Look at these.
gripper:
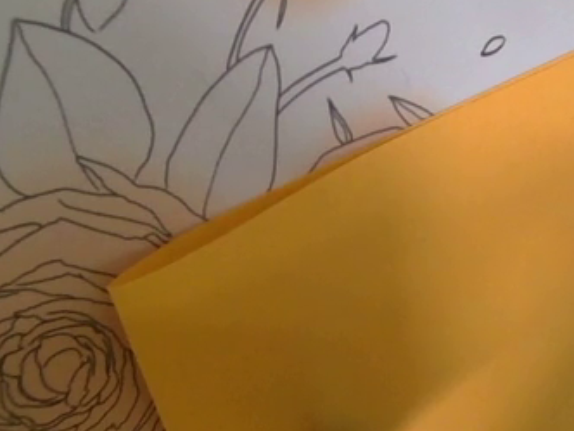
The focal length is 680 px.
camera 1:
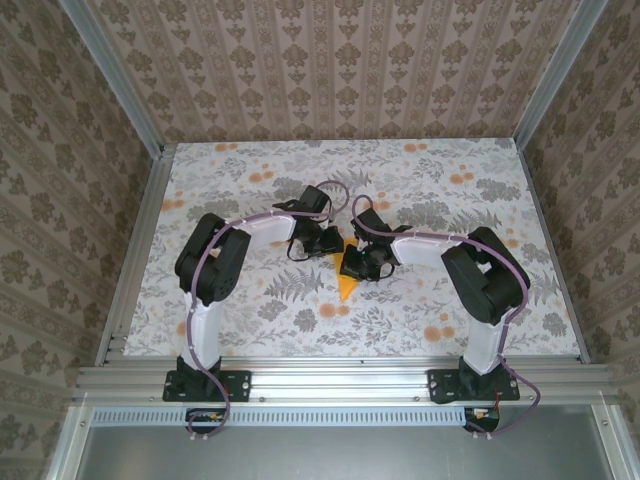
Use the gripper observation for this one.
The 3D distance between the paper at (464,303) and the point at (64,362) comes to 0.055 metres.
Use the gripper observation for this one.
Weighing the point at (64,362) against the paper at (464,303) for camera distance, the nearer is the point at (64,362).
